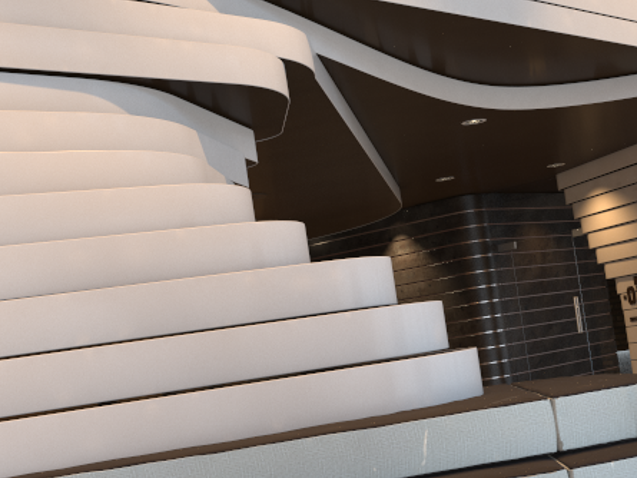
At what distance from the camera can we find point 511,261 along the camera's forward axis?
14753 mm

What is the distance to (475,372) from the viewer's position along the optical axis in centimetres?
424

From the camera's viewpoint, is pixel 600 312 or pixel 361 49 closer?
pixel 361 49

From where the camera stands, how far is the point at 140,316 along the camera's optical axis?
4028 millimetres

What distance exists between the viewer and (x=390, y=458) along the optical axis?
357 cm

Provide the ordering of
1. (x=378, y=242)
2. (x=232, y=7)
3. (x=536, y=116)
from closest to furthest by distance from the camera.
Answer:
(x=232, y=7) → (x=536, y=116) → (x=378, y=242)

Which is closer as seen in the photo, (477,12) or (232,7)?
(232,7)

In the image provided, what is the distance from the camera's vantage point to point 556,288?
14.3 meters

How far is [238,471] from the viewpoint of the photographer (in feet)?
11.6

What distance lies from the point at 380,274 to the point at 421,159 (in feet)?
23.4

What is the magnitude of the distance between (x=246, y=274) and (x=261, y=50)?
202 centimetres

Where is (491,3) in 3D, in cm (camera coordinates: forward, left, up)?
(736, -101, 136)

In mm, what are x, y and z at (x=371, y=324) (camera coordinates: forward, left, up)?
(4124, -174, -280)

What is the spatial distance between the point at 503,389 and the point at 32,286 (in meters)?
1.62

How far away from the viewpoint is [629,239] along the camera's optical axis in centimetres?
1310

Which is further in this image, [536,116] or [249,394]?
[536,116]

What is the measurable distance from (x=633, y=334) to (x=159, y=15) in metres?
8.88

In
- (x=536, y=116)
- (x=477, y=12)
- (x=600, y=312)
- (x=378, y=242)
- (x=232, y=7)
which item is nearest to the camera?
(x=232, y=7)

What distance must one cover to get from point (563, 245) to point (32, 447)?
1111cm

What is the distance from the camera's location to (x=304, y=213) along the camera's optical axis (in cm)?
1282

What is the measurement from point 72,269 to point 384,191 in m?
7.85

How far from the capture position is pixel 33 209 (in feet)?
14.0

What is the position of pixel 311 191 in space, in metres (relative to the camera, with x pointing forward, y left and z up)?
(11.09, 0.05, 0.41)
